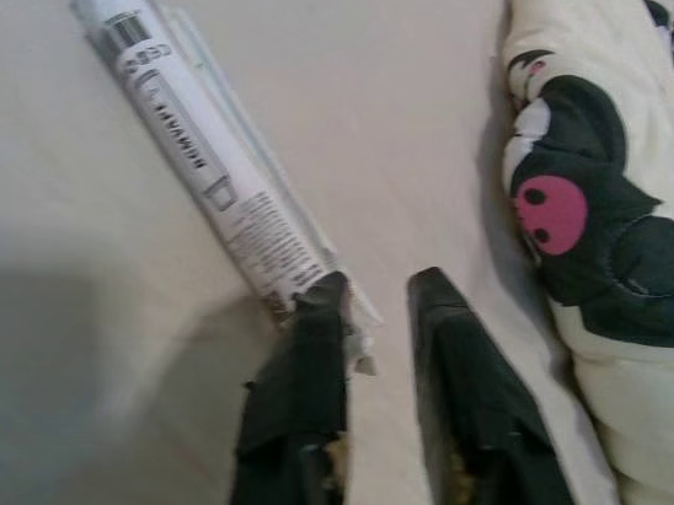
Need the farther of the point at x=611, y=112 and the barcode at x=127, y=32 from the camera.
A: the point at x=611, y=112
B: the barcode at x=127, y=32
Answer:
A
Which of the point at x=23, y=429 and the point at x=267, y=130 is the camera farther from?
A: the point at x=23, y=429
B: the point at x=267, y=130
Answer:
B
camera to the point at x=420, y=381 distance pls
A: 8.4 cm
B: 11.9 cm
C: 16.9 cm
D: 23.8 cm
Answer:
A
